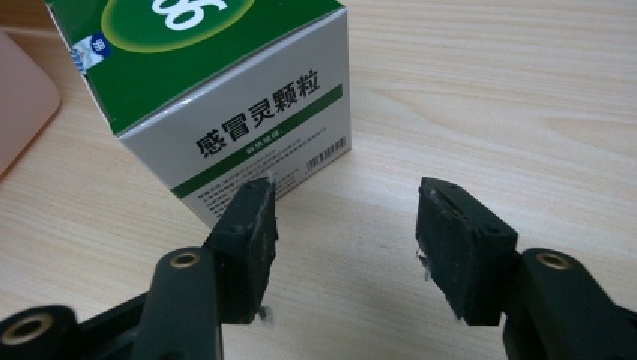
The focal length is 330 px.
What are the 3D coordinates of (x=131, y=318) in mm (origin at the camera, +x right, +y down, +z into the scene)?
(-36, 27, 63)

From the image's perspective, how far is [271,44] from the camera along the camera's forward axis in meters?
0.09

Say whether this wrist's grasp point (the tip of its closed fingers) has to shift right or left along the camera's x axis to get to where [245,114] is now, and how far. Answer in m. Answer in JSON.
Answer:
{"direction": "left", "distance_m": 0.032}

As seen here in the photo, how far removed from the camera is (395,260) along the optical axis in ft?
0.44

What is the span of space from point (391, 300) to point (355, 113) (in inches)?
3.83

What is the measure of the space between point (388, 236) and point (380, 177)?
0.03 metres

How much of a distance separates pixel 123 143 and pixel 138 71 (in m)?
0.02

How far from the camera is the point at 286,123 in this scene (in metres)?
0.12

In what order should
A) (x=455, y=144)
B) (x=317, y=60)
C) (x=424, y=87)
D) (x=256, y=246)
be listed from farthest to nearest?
(x=424, y=87) > (x=455, y=144) > (x=317, y=60) > (x=256, y=246)

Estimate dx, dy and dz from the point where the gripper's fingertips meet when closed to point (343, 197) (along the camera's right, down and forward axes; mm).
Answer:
(3, -1, 40)

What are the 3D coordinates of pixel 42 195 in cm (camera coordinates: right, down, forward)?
(-14.4, 0.8, 17.0)

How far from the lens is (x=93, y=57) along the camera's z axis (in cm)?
9.9

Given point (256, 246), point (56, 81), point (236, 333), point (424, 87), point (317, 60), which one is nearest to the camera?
point (256, 246)

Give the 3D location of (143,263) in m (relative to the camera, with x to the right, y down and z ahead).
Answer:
(-0.078, 0.037, 0.146)

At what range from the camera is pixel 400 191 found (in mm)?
150

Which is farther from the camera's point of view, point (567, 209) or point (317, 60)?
point (567, 209)

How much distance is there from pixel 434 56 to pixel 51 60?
25.9cm

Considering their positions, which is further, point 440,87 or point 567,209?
point 440,87

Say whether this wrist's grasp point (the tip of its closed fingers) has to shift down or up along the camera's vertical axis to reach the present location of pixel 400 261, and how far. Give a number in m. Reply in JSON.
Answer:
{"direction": "down", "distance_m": 0.025}

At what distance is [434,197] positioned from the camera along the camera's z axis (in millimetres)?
89

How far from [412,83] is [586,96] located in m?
0.09

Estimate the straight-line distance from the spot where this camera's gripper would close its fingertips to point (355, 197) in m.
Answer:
0.04

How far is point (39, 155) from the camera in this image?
7.27 inches

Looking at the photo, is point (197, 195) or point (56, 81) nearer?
point (197, 195)

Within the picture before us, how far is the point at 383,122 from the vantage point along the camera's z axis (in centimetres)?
17.2

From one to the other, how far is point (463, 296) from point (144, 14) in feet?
0.41

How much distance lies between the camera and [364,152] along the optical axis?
0.535 ft
